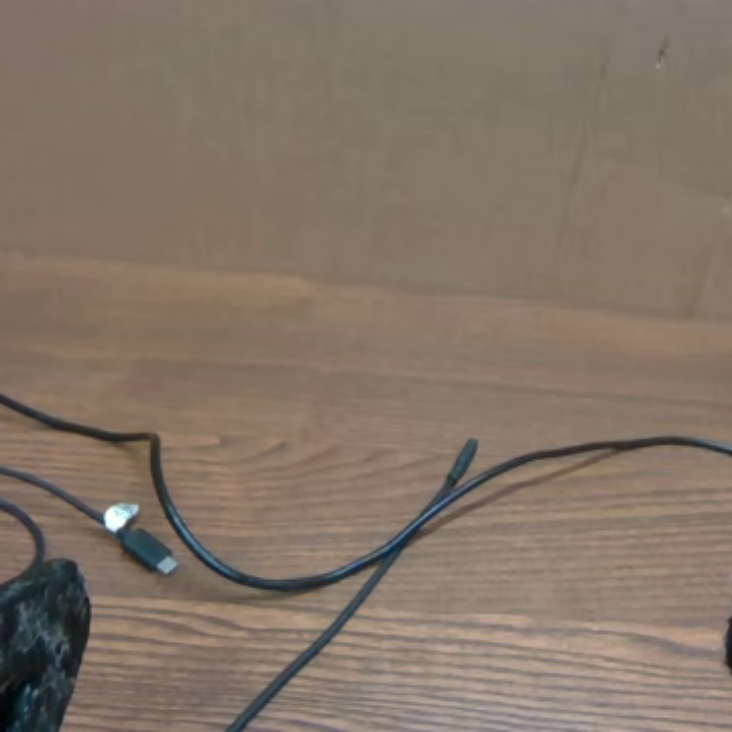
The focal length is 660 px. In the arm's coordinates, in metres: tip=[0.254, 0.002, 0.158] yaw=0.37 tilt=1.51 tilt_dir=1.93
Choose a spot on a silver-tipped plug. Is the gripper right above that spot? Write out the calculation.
Silver-tipped plug: at (145, 547)
Where the gripper would land: below the picture
Error right in the picture ~ -0.106 m
Error up in the picture ~ 0.158 m
Picture right, in the arm's axes = (cos(yaw), sin(yaw)) = (cos(0.37), sin(0.37)) = (0.932, 0.362)
Picture up, in the arm's axes = (-sin(yaw), cos(yaw)) = (-0.362, 0.932)
Move = error right * picture right + error up * picture up = -0.106 * (0.932, 0.362) + 0.158 * (-0.362, 0.932) = (-0.156, 0.109) m
Goal = tip + move = (0.254, 0.002) + (-0.156, 0.109) = (0.098, 0.111) m
Distance to move = sqrt((-0.156)**2 + 0.109**2) = 0.190 m
Lined up (within 0.02 m)? 0.190 >= 0.02, so no
